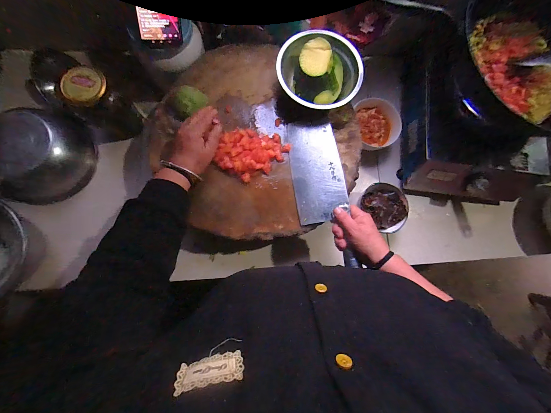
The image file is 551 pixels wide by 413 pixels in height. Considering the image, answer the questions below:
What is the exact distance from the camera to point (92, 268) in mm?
308

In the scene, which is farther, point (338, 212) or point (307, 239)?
point (307, 239)

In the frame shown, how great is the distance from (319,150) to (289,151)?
5.9 centimetres

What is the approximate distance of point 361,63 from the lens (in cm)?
45.1

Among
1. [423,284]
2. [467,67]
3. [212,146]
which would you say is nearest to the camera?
[423,284]

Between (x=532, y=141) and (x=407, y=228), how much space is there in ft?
1.014

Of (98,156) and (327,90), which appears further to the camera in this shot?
(98,156)

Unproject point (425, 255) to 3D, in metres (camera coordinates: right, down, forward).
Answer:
(0.385, 0.124, 0.605)

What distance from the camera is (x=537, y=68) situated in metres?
0.506

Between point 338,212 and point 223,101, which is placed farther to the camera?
point 223,101

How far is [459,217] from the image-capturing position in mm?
602

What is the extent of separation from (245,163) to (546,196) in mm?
760

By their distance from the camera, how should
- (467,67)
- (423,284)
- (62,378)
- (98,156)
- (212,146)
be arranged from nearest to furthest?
(62,378)
(423,284)
(212,146)
(467,67)
(98,156)

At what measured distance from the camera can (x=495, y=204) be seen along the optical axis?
60.9 cm

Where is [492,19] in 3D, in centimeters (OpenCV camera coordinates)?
(45.9, -39.6, 50.0)

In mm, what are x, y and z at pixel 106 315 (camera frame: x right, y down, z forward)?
(-222, 143, 311)

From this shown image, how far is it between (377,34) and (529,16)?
307 millimetres

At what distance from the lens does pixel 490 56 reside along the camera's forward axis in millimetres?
501

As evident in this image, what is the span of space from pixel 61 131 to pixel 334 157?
57.8 centimetres

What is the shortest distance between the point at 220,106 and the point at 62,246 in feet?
1.594

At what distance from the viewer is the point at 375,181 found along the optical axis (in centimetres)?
60.8

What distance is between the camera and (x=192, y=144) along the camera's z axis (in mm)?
402

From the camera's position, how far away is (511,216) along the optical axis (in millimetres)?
602
